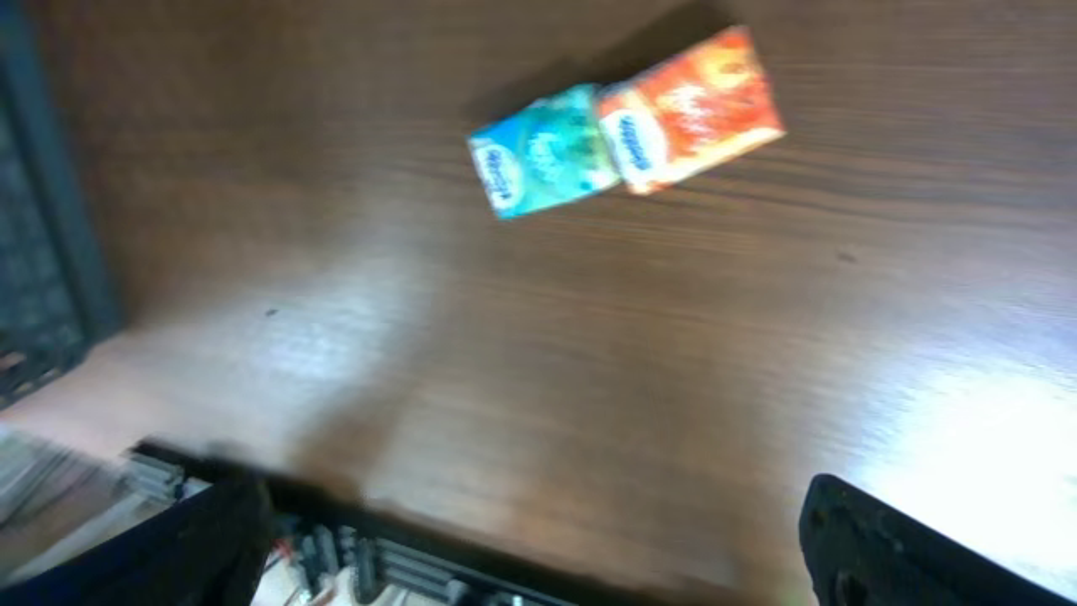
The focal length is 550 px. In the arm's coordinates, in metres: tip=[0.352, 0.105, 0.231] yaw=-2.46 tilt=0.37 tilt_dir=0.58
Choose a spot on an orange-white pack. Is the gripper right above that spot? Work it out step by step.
Orange-white pack: pixel (690, 115)
Spot straight below the gripper: (694, 209)
Offset right in the picture ≈ -0.004 m
Offset up in the picture ≈ 0.051 m
Picture right, in the arm's axes = (cos(yaw), sin(yaw)) = (cos(-2.46), sin(-2.46)) = (-0.777, -0.630)
Picture up, in the arm's axes = (-sin(yaw), cos(yaw)) = (0.630, -0.777)
Move = offset right · picture right + offset up · picture up = -0.004 · (-0.777, -0.630) + 0.051 · (0.630, -0.777) = (0.035, -0.037) m
Target = tip + move = (0.352, 0.105) + (0.035, -0.037) = (0.387, 0.068) m
Distance to move = √(0.035² + (-0.037)²) = 0.051 m
Lined up (within 0.02 m)? 0.051 ≥ 0.02, so no
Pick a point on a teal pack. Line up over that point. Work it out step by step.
Teal pack: pixel (541, 152)
Spot straight below the gripper: (694, 209)
Offset right in the picture ≈ -0.080 m
Offset up in the picture ≈ 0.030 m
Picture right, in the arm's axes = (cos(yaw), sin(yaw)) = (cos(-2.46), sin(-2.46)) = (-0.777, -0.630)
Picture up, in the arm's axes = (-sin(yaw), cos(yaw)) = (0.630, -0.777)
Move = offset right · picture right + offset up · picture up = -0.080 · (-0.777, -0.630) + 0.030 · (0.630, -0.777) = (0.081, 0.027) m
Target = tip + move = (0.352, 0.105) + (0.081, 0.027) = (0.433, 0.132) m
Distance to move = √(0.081² + 0.027²) = 0.085 m
Lined up already (within 0.02 m)? 0.085 ≥ 0.02, so no
